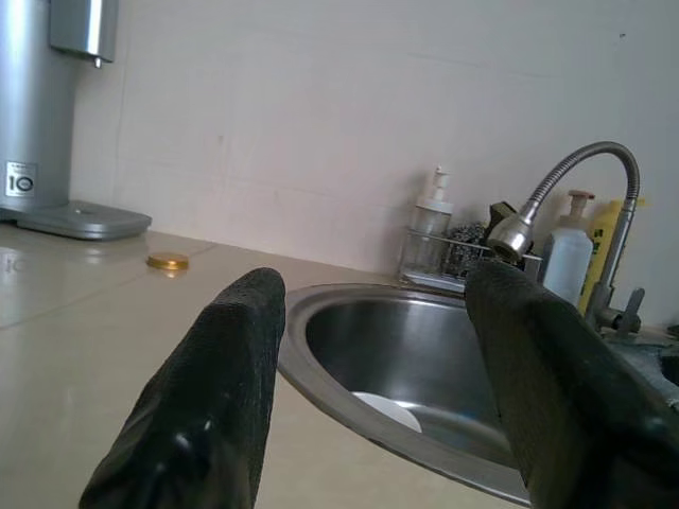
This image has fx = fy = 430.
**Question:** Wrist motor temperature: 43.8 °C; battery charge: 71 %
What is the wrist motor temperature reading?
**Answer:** 43.8 °C

**Question:** What's the 3D distance pixel [232, 200] to pixel [344, 425]?
**Answer:** 53.8 centimetres.

**Question:** distance from camera to the tap near [573, 158]?
**Answer:** 51.1 centimetres.

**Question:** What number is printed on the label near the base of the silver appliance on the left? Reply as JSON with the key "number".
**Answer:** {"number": 10}

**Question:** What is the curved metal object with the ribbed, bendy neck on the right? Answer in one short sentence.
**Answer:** It is a tap with a flexible neck.

**Question:** dist pixel [624, 204] to the tap near [573, 158]?
**Answer:** 14.2 centimetres.

**Question:** Please report the distance between the lens and pixel [232, 200].
**Answer:** 73.3 centimetres.

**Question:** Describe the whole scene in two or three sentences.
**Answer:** A round metal sink is set into a pale, shiny countertop against a plain light wall, with a flexible-necked tap and several bottles behind it. A silver appliance stands on the left, with a small gold-coloured round object on the counter near it. Two dark gripper fingers reach in from the bottom of the view.

